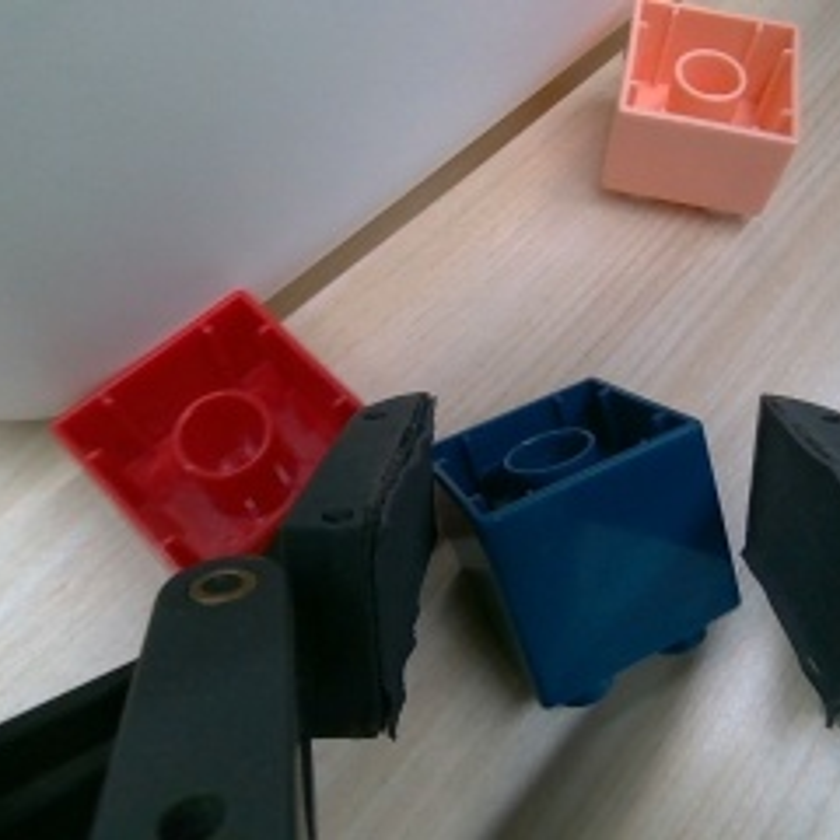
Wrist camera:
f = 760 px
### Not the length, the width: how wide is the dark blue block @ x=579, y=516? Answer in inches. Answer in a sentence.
The dark blue block @ x=579, y=516 is roughly 1.1 inches across.

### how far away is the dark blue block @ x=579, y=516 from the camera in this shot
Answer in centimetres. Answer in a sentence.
From the lens, the dark blue block @ x=579, y=516 is about 8.4 centimetres away.

